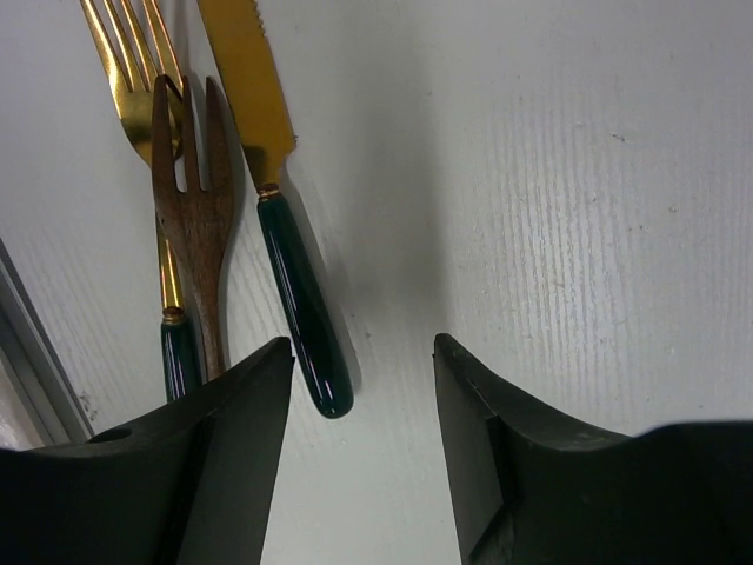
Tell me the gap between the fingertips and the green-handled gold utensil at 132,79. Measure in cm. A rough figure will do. About 11 cm.
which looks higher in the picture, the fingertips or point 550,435 The fingertips.
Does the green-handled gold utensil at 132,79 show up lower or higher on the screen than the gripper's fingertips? Higher.
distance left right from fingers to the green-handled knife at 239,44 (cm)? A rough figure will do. 4 cm to the left.
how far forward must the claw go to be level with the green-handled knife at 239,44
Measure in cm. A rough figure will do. About 6 cm.
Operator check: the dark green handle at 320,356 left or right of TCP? Left.
